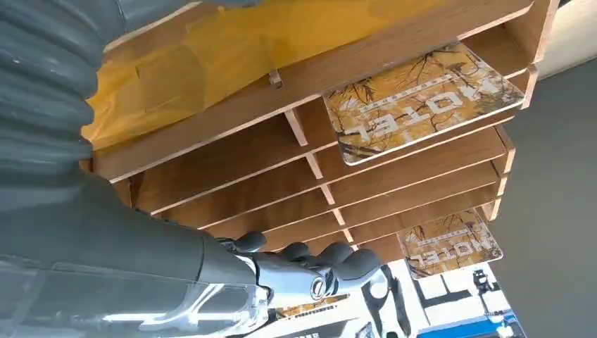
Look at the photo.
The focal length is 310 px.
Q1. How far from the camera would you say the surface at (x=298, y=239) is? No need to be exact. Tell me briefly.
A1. Approximately 8 inches.

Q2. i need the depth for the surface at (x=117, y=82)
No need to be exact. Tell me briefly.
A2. 6 inches or so.

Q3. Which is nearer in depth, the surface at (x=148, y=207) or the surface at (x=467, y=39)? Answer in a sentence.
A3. The surface at (x=467, y=39) is nearer the lens.

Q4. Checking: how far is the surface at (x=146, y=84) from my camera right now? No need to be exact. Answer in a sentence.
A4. Its depth is about 5 inches.

